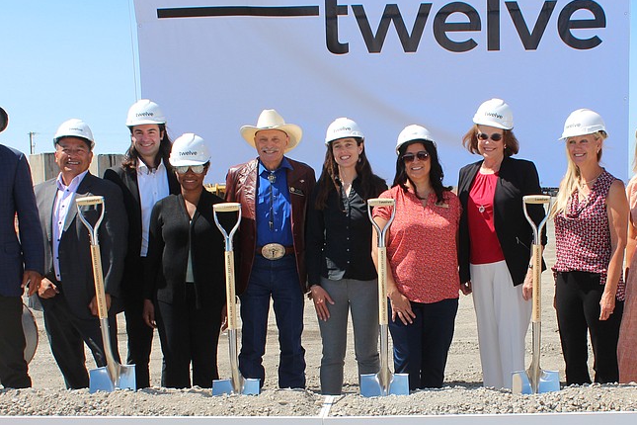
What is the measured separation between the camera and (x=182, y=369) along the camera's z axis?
427cm

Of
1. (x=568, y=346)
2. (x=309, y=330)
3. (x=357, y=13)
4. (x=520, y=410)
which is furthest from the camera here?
(x=309, y=330)

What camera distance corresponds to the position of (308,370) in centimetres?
650

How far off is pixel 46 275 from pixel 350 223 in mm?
1466

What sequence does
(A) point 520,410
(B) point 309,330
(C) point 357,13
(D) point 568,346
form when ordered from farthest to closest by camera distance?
(B) point 309,330 > (C) point 357,13 > (D) point 568,346 > (A) point 520,410

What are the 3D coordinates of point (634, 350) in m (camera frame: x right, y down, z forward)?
(1.39, 0.60, 3.80)

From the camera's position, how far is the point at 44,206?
15.4ft

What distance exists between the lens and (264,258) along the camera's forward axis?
14.1 ft

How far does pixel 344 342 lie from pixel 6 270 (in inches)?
62.6

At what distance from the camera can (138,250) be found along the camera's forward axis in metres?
4.36

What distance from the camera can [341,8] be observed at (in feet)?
17.2

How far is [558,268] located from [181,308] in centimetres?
174

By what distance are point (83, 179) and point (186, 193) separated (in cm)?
46

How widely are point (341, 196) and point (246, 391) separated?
104cm

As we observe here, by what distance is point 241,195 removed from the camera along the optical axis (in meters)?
4.29

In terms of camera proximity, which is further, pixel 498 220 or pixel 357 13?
pixel 357 13

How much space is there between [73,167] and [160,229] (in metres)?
0.51

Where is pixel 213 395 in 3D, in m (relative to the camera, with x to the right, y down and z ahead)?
(-0.42, 0.74, 3.65)

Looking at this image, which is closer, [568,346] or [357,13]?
[568,346]

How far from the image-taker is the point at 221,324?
4422 millimetres

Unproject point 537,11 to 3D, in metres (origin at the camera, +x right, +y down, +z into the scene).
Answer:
(1.23, -1.13, 5.03)

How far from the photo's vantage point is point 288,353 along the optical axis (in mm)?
4360

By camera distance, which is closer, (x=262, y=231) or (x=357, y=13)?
(x=262, y=231)
